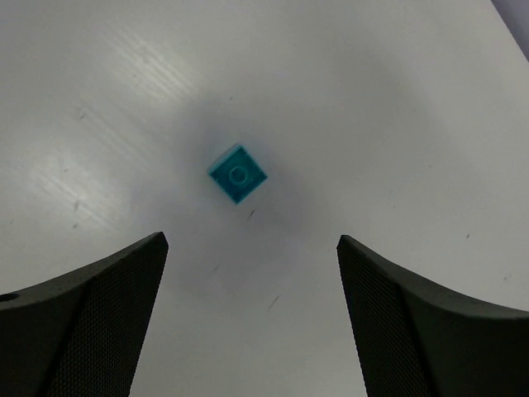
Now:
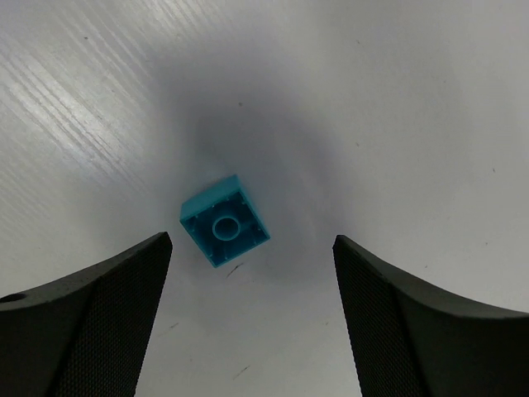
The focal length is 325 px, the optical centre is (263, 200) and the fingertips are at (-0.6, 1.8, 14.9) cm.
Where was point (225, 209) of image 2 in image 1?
[235, 162]
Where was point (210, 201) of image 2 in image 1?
[224, 160]
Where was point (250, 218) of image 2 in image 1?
[253, 166]
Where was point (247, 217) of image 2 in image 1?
[251, 166]
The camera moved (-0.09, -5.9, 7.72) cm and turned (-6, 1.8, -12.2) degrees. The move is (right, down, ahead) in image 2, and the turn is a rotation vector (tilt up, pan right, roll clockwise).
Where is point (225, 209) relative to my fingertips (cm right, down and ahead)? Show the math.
Match in image 1: (235, 162)
Lens distortion: small
Without the rotation = (235, 162) rotated by (6, -1.8, 12.2) degrees = (237, 121)
Disparity in y = 121 − 209 = -88 px
Pixels from centre = 121 − 200 = -79 px
Depth = (focal length × move down − pixels from centre × move ahead) / disparity = (325 × (-5.9) − (-79) × 7.72) / (-88) = (-1917.5 − (-609.88)) / (-88) = -1307.62 / (-88) = 14.9 cm
Right of the camera = (x − centre x) × depth / focal length = (225 − 263) × 14.9 / 325 = -1.7 cm
Down from the camera = (y − centre y) × depth / focal length = (209 − 200) × 14.9 / 325 = 0.4 cm
Offset = (right, down, depth) − fingertips = (-1.7, 0.4, 14.9) − (-0.6, 1.8, 14.9) = (-1.1, -1.4, 0.0) cm
Between the fingers? maybe
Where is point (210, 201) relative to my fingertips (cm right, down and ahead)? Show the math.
Match in image 1: (224, 160)
Lens distortion: small
Without the rotation = (224, 160) rotated by (6, -1.8, 12.2) degrees = (226, 116)
Disparity in y = 116 − 201 = -85 px
Pixels from centre = 116 − 200 = -84 px
Depth = (focal length × move down − pixels from centre × move ahead) / disparity = (325 × (-5.9) − (-84) × 7.72) / (-85) = (-1917.5 − (-648.48)) / (-85) = -1269.02 / (-85) = 14.9 cm
Right of the camera = (x − centre x) × depth / focal length = (210 − 263) × 14.9 / 325 = -2.4 cm
Down from the camera = (y − centre y) × depth / focal length = (201 − 200) × 14.9 / 325 = 0.0 cm
Offset = (right, down, depth) − fingertips = (-2.4, 0.0, 14.9) − (-0.6, 1.8, 14.9) = (-1.8, -1.8, 0.0) cm
Between the fingers? maybe
